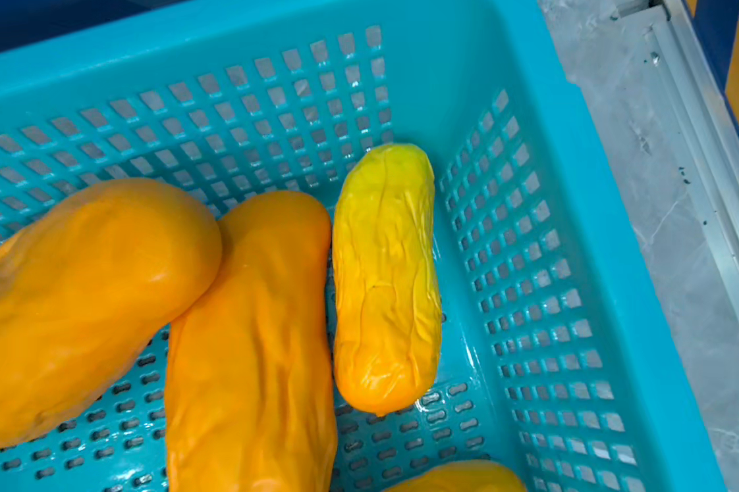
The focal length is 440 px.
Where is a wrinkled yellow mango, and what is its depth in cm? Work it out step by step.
Pixel: (49, 319)
Opposite edges: (0, 244), (120, 376)
Apparent size = √((120 - 0)² + (376 - 244)²) = 178 px
Actual size ≈ 6.8 cm
Distance = focal length × actual size / apparent size = 440 × 6.8 / 178 = 16.8 cm
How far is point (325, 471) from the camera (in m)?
0.19
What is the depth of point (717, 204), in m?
0.27
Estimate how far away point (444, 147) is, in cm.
23.1
